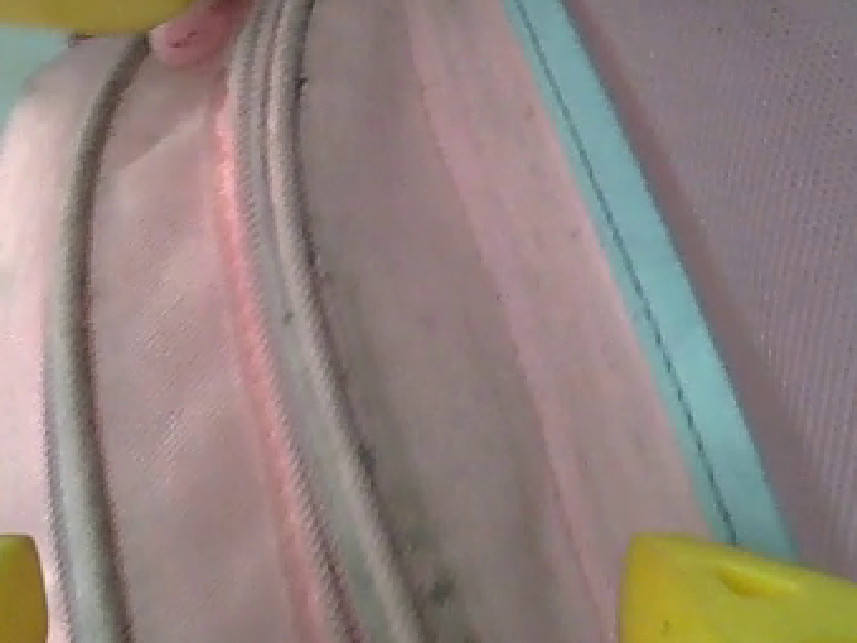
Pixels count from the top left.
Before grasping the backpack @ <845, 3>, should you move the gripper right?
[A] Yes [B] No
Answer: A
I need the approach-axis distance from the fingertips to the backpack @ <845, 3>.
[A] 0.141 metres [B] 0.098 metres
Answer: A
